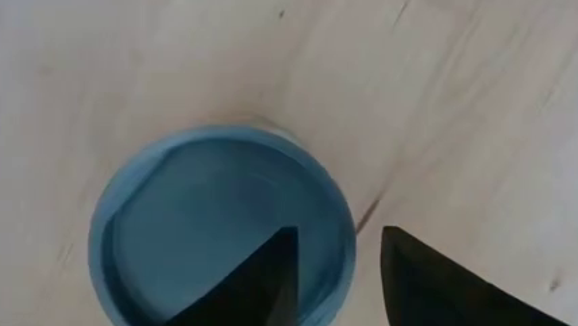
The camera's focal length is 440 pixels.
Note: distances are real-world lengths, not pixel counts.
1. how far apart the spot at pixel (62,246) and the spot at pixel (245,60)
Going straight from the spot at pixel (62,246) to the spot at pixel (245,60) covers 92 millimeters.
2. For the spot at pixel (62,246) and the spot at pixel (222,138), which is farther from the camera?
For the spot at pixel (62,246) versus the spot at pixel (222,138), the deeper object is the spot at pixel (62,246).
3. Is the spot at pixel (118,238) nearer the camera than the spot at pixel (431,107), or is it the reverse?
Between the spot at pixel (118,238) and the spot at pixel (431,107), the one closer to the camera is the spot at pixel (118,238).
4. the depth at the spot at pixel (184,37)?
The range from the camera to the spot at pixel (184,37) is 147 millimeters.
